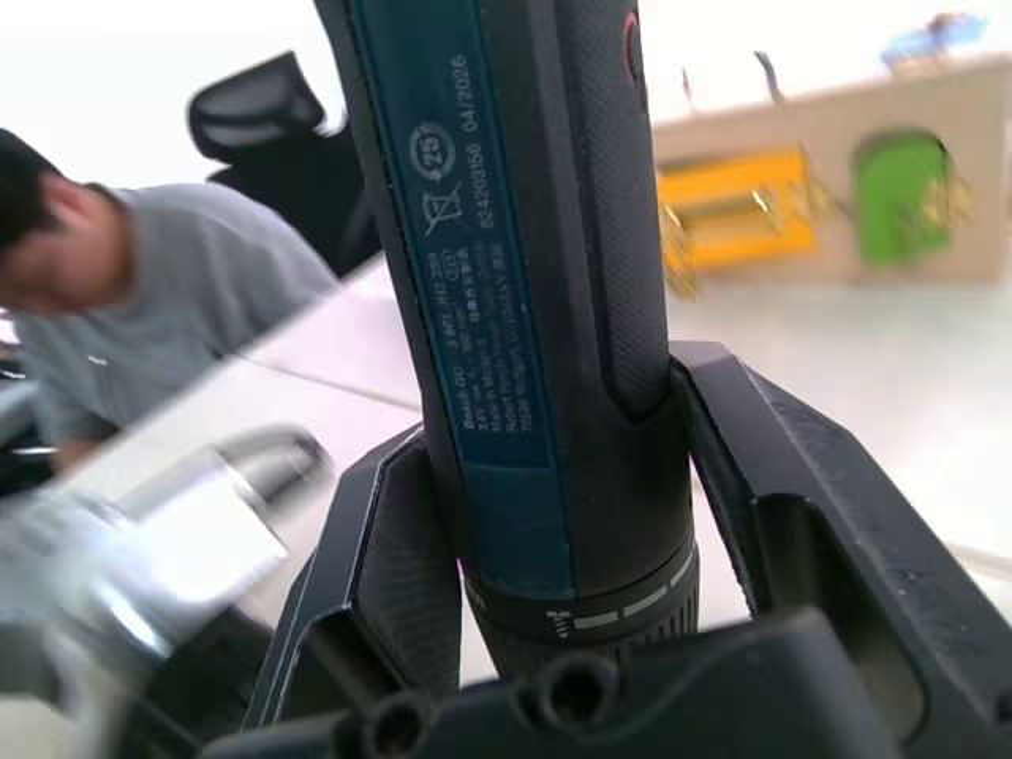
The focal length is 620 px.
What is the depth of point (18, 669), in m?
0.139
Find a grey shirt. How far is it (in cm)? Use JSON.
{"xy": [223, 272], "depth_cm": 87.8}
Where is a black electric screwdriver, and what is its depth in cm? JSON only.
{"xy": [497, 111], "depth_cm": 5.9}
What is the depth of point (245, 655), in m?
0.163
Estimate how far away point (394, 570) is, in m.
0.070
